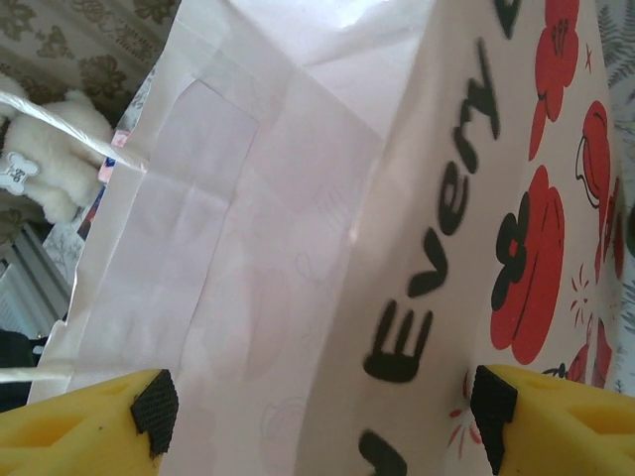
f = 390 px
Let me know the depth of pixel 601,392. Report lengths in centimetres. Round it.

about 7 cm

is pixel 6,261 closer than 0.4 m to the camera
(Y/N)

N

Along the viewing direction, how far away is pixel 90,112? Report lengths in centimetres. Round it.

about 54 cm

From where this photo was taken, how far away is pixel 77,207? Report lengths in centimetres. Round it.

about 56 cm

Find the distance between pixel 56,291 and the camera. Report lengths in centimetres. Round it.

about 55 cm

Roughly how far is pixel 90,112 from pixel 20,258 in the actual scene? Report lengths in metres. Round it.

about 0.27 m

